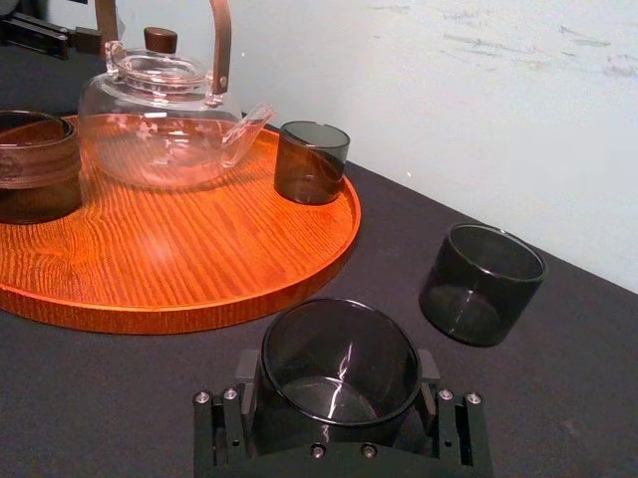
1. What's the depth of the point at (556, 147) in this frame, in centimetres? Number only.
36.5
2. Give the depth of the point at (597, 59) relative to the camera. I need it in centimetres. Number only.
32.6
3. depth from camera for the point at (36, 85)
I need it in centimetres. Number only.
52.5
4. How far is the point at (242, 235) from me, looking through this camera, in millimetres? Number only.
314
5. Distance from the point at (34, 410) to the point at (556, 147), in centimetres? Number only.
43.2
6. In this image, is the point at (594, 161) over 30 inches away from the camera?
no
